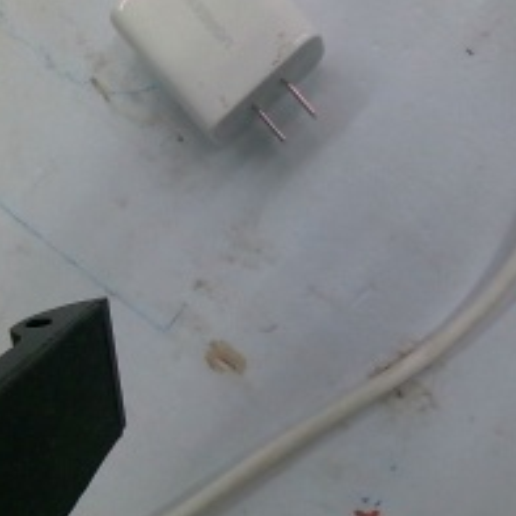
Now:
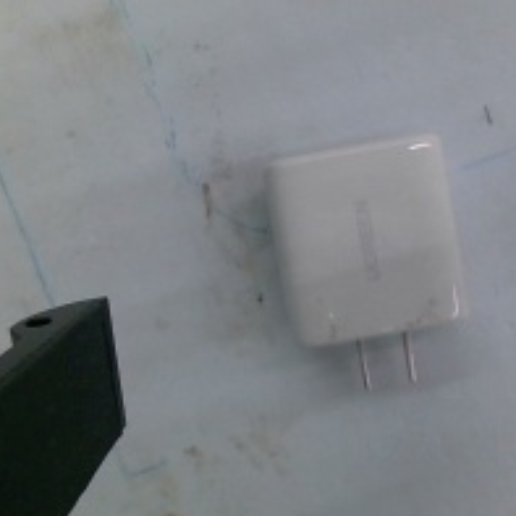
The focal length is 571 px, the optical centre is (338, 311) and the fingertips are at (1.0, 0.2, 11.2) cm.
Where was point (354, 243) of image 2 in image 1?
[199, 27]
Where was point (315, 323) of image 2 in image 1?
[207, 103]
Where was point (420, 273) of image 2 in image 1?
[259, 15]
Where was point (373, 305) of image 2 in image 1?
[240, 65]
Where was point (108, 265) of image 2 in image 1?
[60, 182]
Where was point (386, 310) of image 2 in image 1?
[252, 63]
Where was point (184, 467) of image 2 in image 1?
[200, 300]
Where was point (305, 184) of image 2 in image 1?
[143, 8]
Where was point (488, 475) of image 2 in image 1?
[429, 168]
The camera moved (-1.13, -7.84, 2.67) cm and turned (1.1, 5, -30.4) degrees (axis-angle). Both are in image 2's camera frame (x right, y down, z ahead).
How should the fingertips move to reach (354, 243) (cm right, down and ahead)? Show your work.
Same point in image 1: (199, 27)
Lens distortion: small
With the camera's turn undone = (199, 27) rotated by (-1.1, -5, 30.4) degrees = (312, -8)
Disparity in y = -8 - 243 = -251 px
Pixels from centre = -8 - 311 = -319 px
Depth = (focal length · move down - pixels from centre · move ahead) / disparity = (571 · (-7.84) - (-319) · 2.67) / (-251) = (-4476.64 - (-851.73)) / (-251) = -3624.91 / (-251) = 14.4 cm
Right of the camera = (x - centre x) · depth / focal length = (354 - 338) · 14.4 / 571 = 0.4 cm
Down from the camera = (y - centre y) · depth / focal length = (243 - 311) · 14.4 / 571 = -1.7 cm
Offset = (right, down, depth) - fingertips = (0.4, -1.7, 14.4) - (1.0, 0.2, 11.2) = (-0.6, -1.9, 3.2) cm
Would closing now pinch that exact spot? no
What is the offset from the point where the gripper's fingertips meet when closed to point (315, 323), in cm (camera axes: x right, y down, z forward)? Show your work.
Same point in image 1: (207, 103)
Lens distortion: small
With the camera's turn undone = (207, 103) rotated by (-1.1, -5, 30.4) degrees = (280, 61)
Disparity in y = 61 - 323 = -262 px
Pixels from centre = 61 - 311 = -250 px
Depth = (focal length · move down - pixels from centre · move ahead) / disparity = (571 · (-7.84) - (-250) · 2.67) / (-262) = (-4476.64 - (-667.5)) / (-262) = -3809.14 / (-262) = 14.5 cm
Right of the camera = (x - centre x) · depth / focal length = (315 - 338) · 14.5 / 571 = -0.6 cm
Down from the camera = (y - centre y) · depth / focal length = (323 - 311) · 14.5 / 571 = 0.3 cm
Offset = (right, down, depth) - fingertips = (-0.6, 0.3, 14.5) - (1.0, 0.2, 11.2) = (-1.6, 0.1, 3.3) cm
Would closing now pinch that exact spot? no
